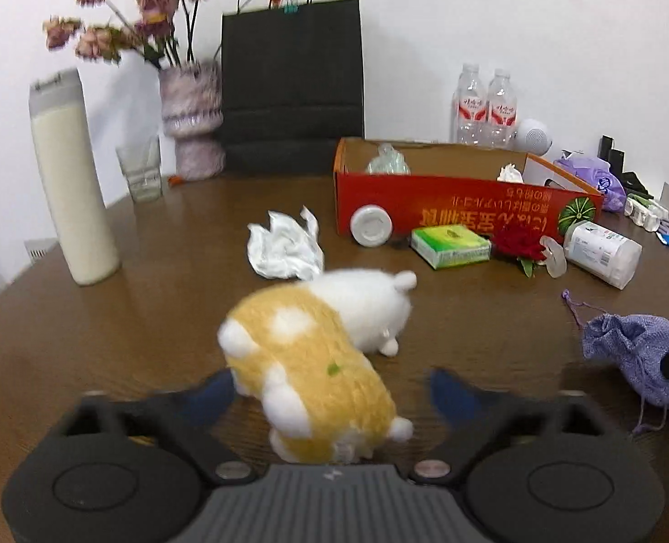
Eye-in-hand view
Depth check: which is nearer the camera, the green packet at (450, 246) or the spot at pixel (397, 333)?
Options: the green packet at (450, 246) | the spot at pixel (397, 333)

the spot at pixel (397, 333)

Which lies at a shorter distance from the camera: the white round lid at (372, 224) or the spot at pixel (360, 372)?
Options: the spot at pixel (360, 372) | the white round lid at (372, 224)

the spot at pixel (360, 372)

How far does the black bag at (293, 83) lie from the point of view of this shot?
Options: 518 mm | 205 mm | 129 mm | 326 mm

518 mm

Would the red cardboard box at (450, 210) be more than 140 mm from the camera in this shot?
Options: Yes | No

Yes

